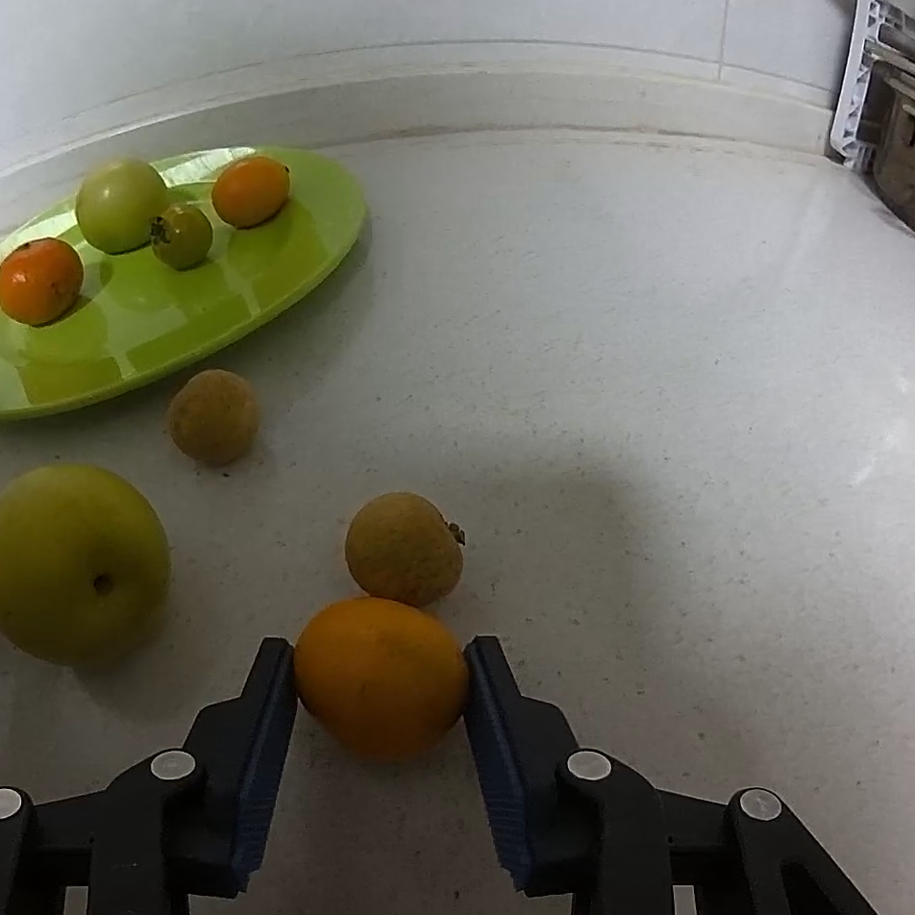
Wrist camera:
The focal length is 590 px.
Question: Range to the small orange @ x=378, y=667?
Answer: Roughly 4.1 in.

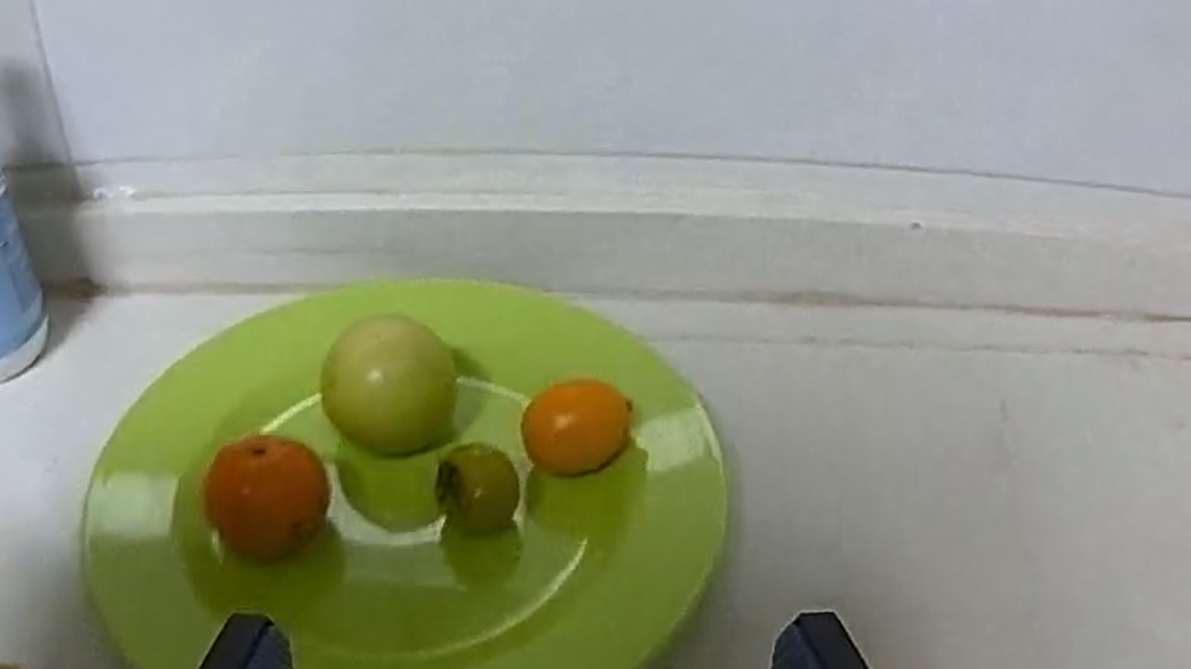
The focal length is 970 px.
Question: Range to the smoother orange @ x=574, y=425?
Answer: Roughly 13.0 in.

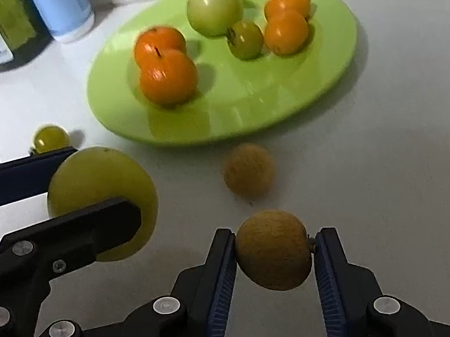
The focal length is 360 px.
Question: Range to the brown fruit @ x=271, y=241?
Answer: Roughly 4.2 in.

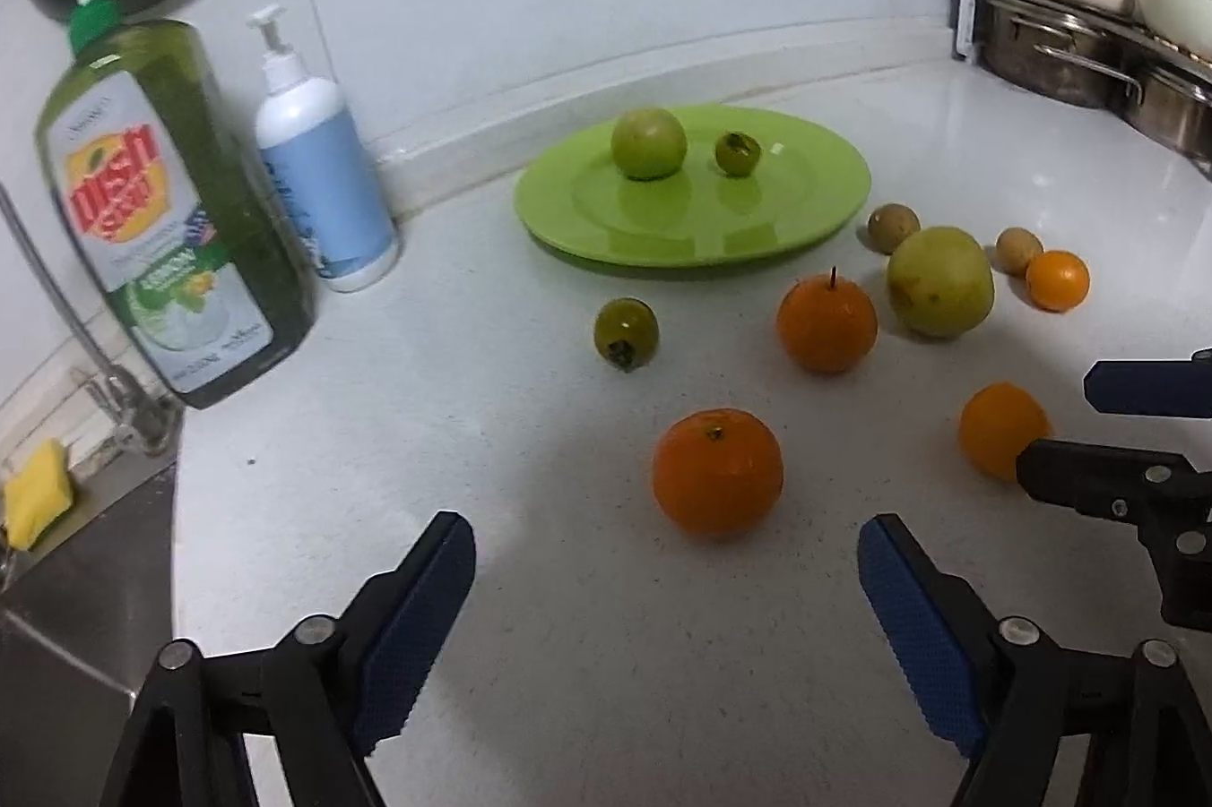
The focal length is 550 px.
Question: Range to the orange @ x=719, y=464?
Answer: Roughly 6.3 in.

